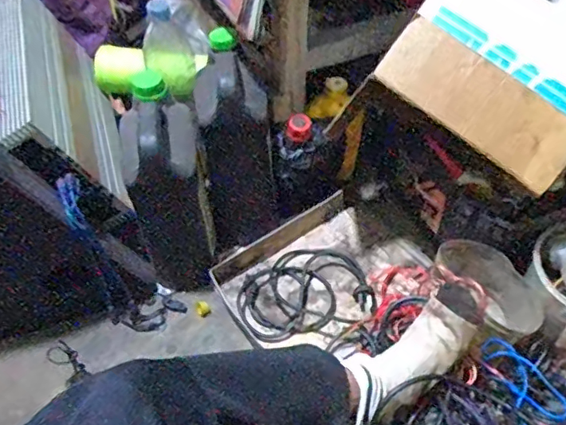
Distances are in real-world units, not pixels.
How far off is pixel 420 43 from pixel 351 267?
0.397 meters

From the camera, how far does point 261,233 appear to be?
0.933m

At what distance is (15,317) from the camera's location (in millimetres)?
870

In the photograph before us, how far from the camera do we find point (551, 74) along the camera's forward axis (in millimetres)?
686

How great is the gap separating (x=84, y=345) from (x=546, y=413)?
0.713 meters

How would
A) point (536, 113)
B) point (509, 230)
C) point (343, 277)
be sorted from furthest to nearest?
point (343, 277) > point (509, 230) > point (536, 113)

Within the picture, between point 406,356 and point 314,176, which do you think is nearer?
point 406,356

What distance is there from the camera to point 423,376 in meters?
0.689

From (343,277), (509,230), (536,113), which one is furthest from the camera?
(343,277)

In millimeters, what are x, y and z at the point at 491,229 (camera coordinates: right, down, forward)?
(318, 27, 826)

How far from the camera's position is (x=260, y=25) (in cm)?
76.4

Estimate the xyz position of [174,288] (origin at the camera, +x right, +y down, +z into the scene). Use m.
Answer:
(-0.189, 0.133, 0.916)

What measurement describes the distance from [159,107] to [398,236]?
49.5 centimetres

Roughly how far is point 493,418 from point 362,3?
64.6 centimetres

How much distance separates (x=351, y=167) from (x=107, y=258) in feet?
1.517

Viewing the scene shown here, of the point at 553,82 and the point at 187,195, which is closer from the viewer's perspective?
the point at 553,82

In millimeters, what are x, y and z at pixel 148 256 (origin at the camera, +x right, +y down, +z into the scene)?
(-225, 74, 882)

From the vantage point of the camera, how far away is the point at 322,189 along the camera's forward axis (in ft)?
3.141

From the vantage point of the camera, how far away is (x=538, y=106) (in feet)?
2.193

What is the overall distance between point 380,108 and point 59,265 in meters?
0.605

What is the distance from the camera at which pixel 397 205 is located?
38.62 inches

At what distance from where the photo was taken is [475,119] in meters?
0.690

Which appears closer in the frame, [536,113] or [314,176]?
[536,113]
